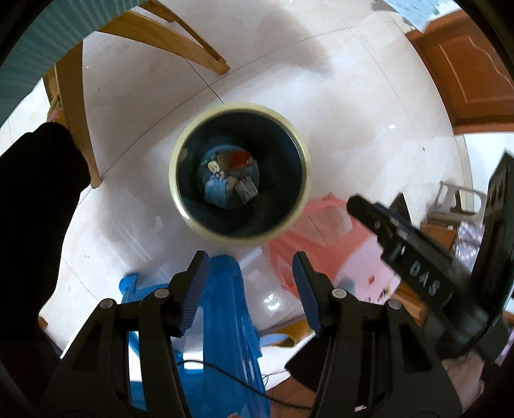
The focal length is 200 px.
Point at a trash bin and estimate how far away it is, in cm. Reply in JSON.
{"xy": [249, 126], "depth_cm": 40.4}
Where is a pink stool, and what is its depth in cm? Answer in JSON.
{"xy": [340, 249], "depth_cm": 35.5}
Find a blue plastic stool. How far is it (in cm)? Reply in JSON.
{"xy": [231, 337], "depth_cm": 31.2}
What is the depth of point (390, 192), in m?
0.783
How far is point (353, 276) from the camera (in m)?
0.344
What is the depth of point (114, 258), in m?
0.555
